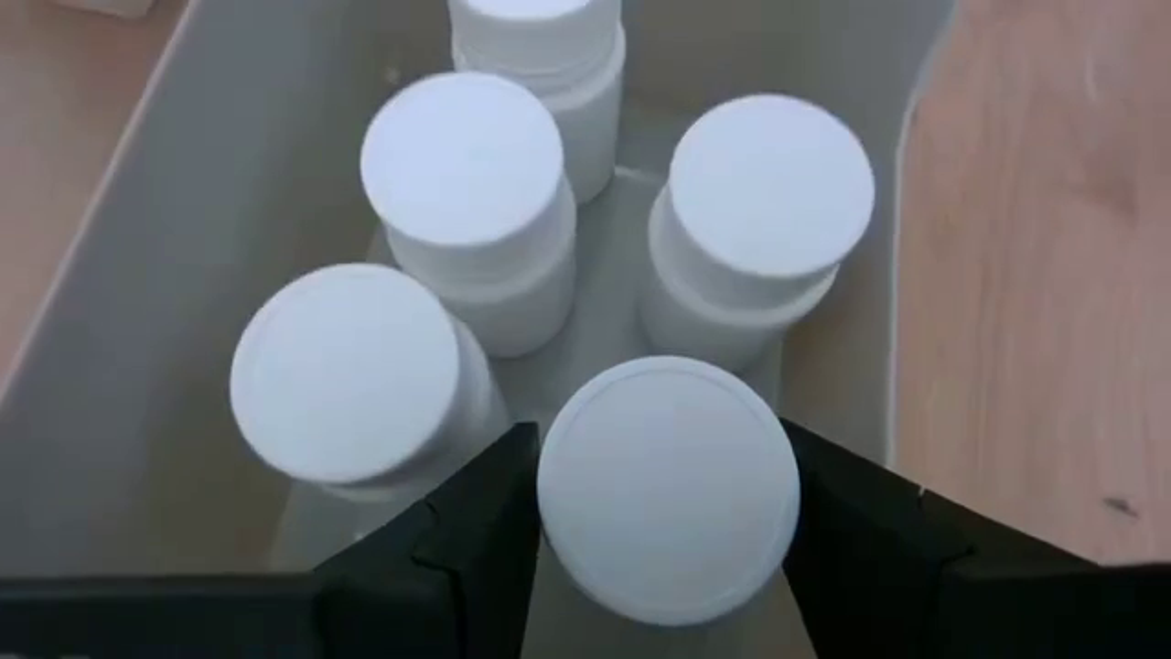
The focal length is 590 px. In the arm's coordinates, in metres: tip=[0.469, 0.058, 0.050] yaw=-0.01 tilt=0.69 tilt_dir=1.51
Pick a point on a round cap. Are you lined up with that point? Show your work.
Round cap: at (569, 495)
Going straight down, the gripper lands at: (645, 438)
Gap right in the image ≈ -0.014 m
Gap up in the image ≈ -0.012 m
Image right, in the arm's axes = (cos(yaw), sin(yaw)) = (cos(-0.01), sin(-0.01)) = (1.000, -0.010)
Image up, in the arm's axes = (-sin(yaw), cos(yaw)) = (0.010, 1.000)
Move = gap right × image right + gap up × image up = -0.014 × (1.000, -0.010) + (-0.012) × (0.010, 1.000) = (-0.014, -0.012) m
Goal = tip + move = (0.469, 0.058) + (-0.014, -0.012) = (0.455, 0.046) m
Length of the move = √((-0.014)² + (-0.012)²) = 0.018 m
Lined up (within 0.02 m)? 0.018 < 0.02, so yes
